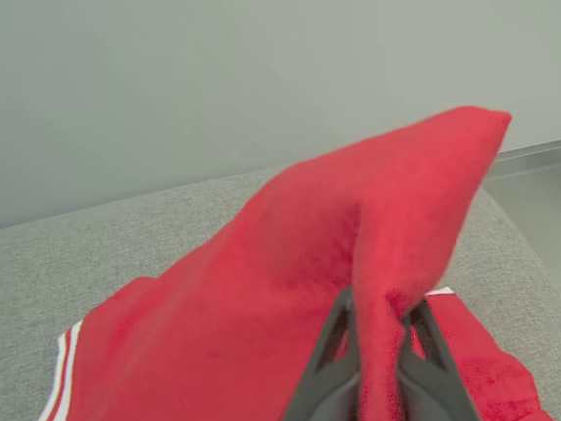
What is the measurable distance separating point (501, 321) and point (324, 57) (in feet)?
1.222

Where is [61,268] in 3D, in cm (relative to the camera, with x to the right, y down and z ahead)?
(-13.1, 3.6, 31.6)

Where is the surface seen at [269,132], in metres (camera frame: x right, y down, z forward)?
(-0.010, -0.089, 0.586)

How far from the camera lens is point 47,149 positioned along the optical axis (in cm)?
53.0

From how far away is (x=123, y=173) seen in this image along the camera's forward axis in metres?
0.556

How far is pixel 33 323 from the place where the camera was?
288 mm

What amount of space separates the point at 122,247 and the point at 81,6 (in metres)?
0.242

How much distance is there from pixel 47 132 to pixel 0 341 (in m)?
0.287

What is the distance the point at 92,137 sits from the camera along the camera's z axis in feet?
1.755

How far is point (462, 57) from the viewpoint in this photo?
58.1cm

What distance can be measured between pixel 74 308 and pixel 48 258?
4.8cm

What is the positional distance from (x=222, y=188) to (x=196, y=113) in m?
0.217

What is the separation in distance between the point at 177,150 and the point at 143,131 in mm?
39

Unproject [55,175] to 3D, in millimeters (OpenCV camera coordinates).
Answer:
(-226, -34, 543)

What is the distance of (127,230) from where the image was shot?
337 millimetres

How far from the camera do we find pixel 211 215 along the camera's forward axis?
0.338m

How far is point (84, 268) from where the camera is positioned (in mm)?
314

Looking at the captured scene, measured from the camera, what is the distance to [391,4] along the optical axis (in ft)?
1.690
